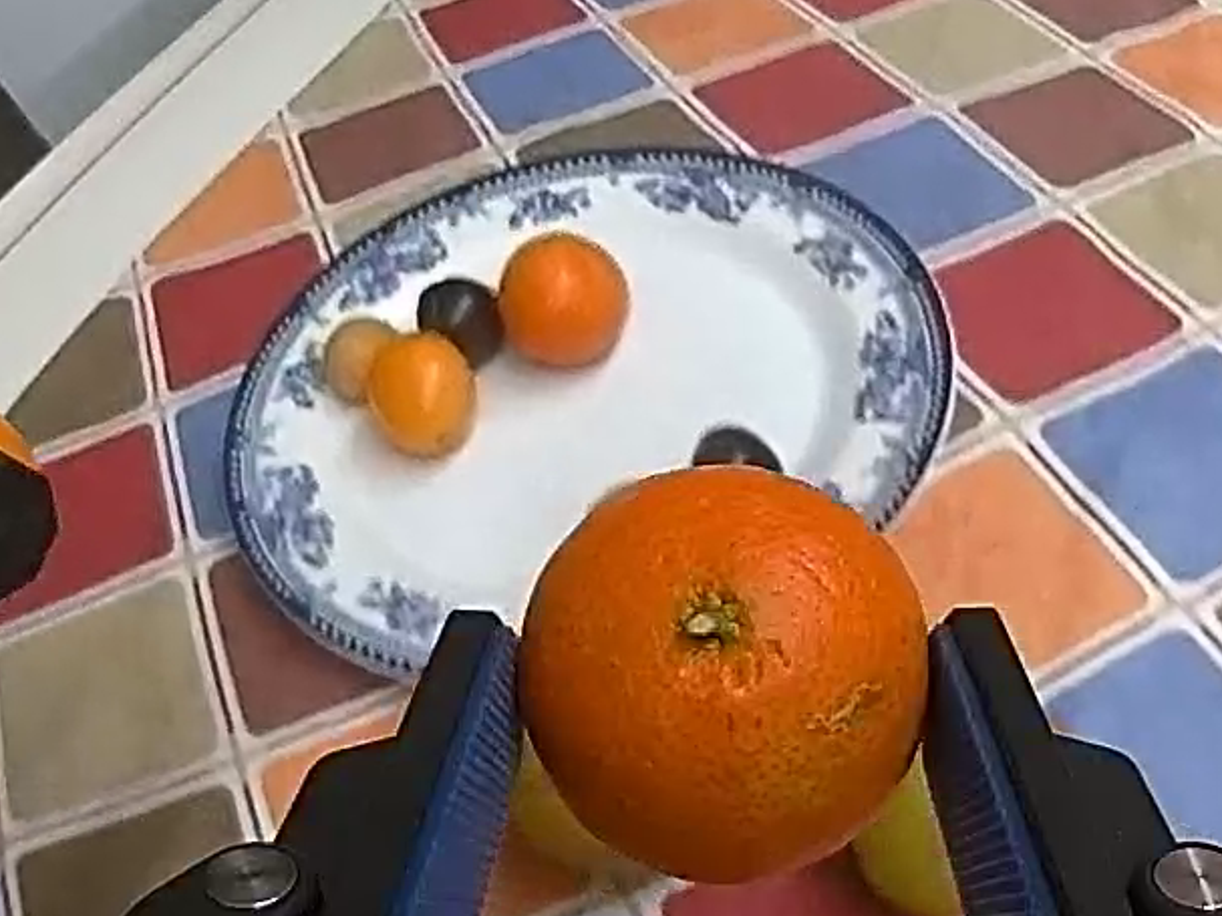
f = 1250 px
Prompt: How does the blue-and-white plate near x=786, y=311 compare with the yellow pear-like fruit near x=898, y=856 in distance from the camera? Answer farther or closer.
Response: farther

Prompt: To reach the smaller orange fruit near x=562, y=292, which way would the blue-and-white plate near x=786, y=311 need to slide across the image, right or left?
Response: left

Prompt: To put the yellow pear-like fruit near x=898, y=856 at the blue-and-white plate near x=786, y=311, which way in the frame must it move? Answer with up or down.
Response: up

